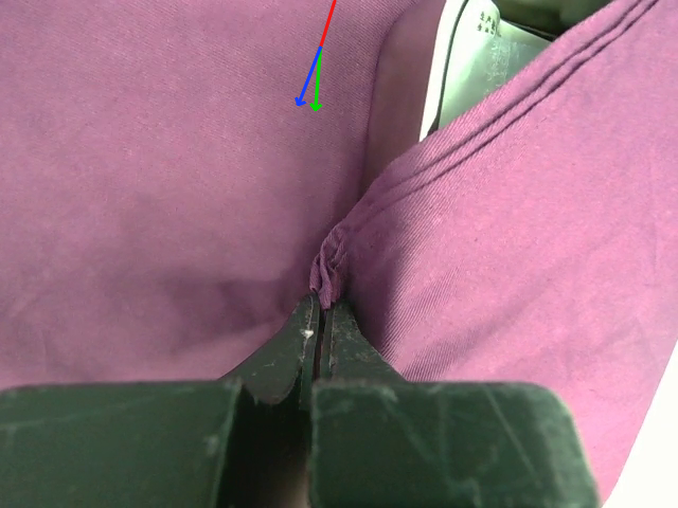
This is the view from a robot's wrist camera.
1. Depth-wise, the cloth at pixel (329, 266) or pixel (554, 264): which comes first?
the cloth at pixel (329, 266)
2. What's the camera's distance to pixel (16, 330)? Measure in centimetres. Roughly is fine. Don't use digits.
thirteen centimetres
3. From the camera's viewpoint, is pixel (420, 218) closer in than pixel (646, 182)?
yes
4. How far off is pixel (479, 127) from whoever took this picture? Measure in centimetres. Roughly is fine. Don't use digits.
thirteen centimetres
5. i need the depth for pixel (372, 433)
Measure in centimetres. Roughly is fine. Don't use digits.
three centimetres
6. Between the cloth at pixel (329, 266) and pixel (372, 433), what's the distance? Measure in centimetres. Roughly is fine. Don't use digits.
eleven centimetres
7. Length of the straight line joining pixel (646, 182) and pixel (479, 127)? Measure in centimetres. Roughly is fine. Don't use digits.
nine centimetres
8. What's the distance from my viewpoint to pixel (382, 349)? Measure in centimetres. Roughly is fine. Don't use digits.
thirteen centimetres
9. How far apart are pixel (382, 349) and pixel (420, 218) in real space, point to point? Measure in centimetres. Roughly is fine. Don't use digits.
four centimetres
